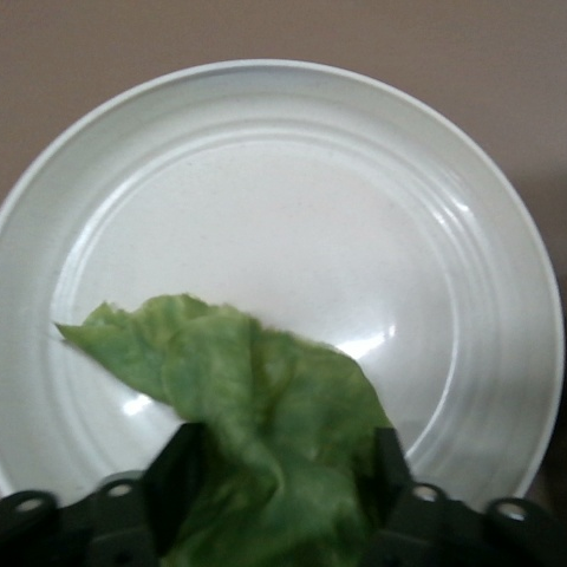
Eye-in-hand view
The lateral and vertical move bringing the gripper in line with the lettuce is 0.2 cm right and 2.4 cm up.
